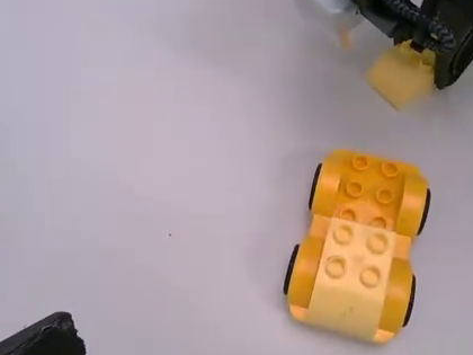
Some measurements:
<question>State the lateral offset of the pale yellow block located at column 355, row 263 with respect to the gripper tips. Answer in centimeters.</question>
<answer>2.9 cm right, approximately.</answer>
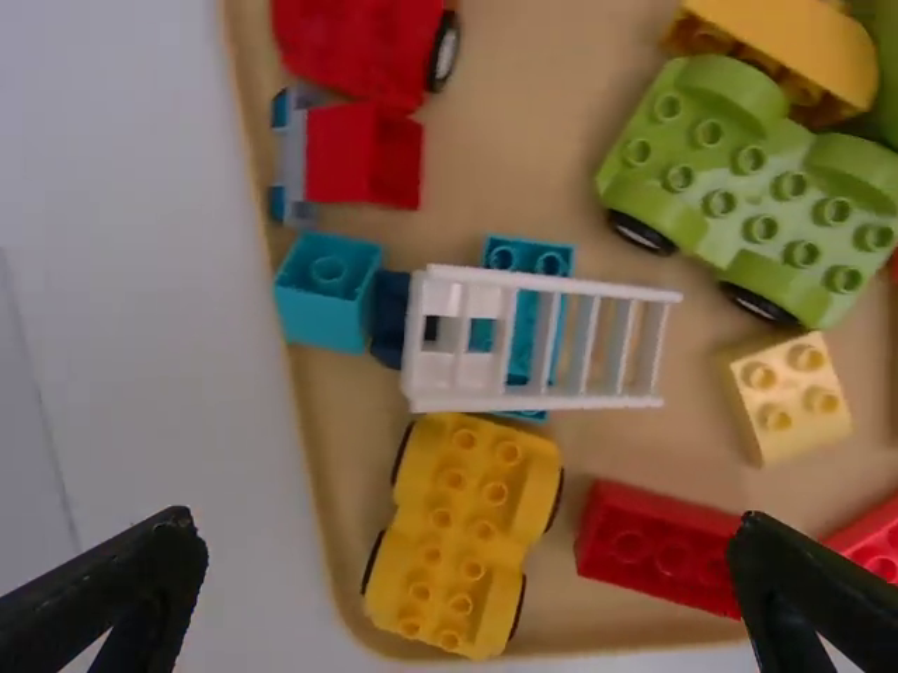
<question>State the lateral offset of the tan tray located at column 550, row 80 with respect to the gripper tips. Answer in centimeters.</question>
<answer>3.3 cm right, approximately.</answer>
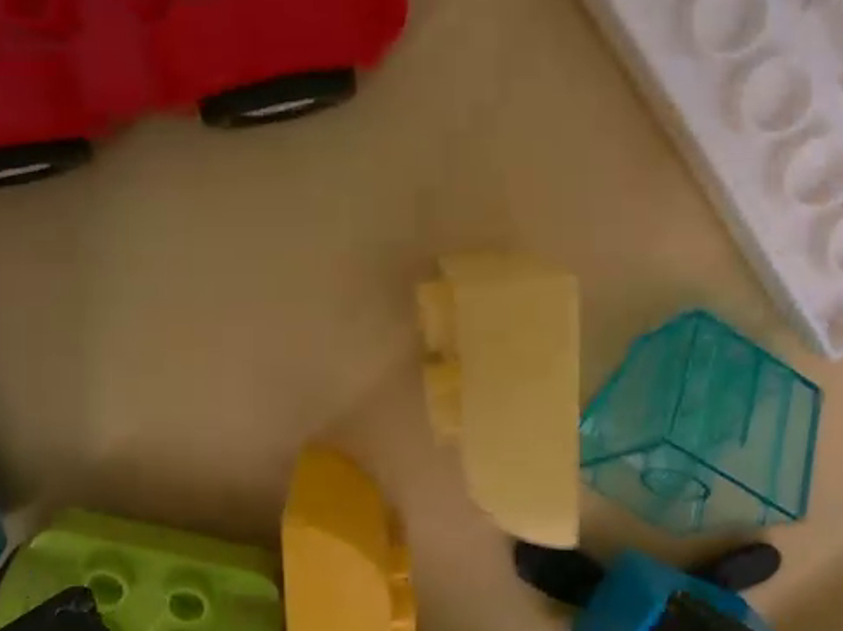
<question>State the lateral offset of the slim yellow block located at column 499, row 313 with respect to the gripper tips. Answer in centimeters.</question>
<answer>2.0 cm right, approximately.</answer>
